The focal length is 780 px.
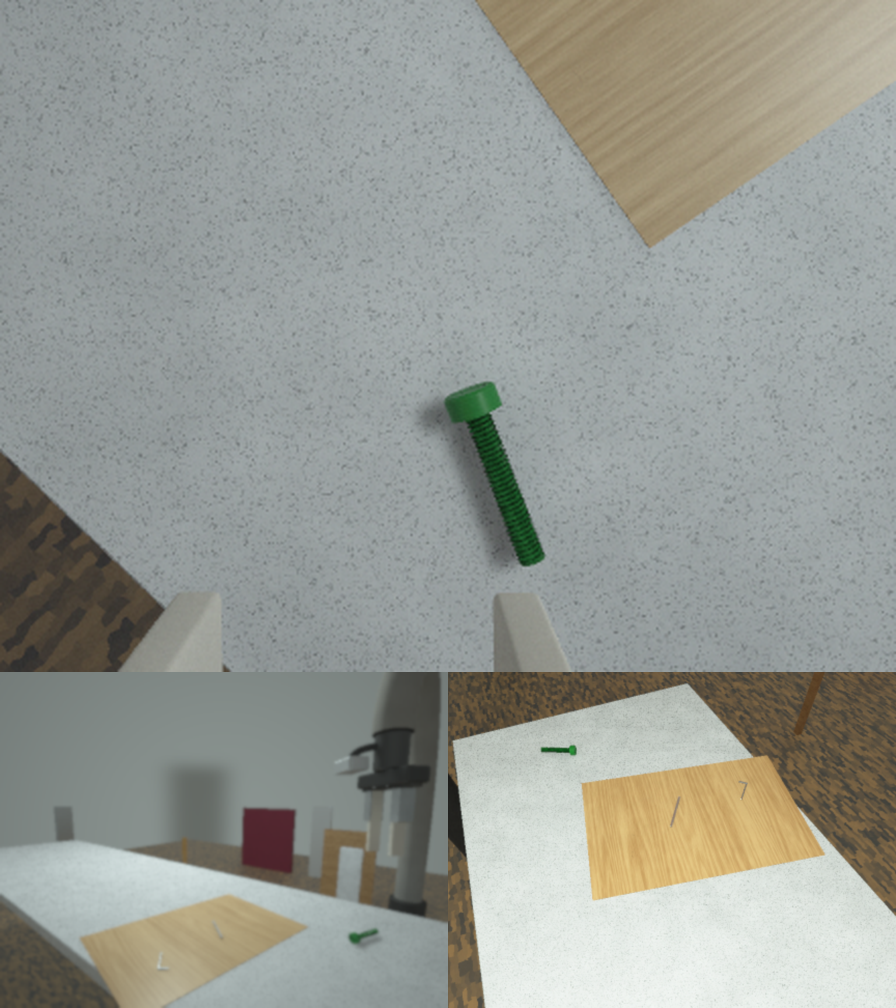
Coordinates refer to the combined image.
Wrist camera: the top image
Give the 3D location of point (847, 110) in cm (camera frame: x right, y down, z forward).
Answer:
(16.4, -9.3, 33.4)

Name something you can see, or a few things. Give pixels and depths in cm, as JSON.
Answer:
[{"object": "bolt", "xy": [496, 466], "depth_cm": 32.6}]

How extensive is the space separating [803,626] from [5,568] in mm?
1105

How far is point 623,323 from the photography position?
1.115 feet

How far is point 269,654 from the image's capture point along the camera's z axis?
347 millimetres

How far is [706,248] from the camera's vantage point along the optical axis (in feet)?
1.110

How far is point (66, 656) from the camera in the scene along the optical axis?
1.094m

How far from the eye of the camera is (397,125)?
0.334m

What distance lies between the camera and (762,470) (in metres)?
0.344

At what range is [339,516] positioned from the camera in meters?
0.343

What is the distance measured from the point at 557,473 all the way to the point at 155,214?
0.210m

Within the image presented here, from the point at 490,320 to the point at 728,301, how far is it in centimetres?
10.0

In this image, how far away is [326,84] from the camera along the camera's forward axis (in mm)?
332

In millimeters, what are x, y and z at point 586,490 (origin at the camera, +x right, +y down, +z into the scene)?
(59, 67, 344)
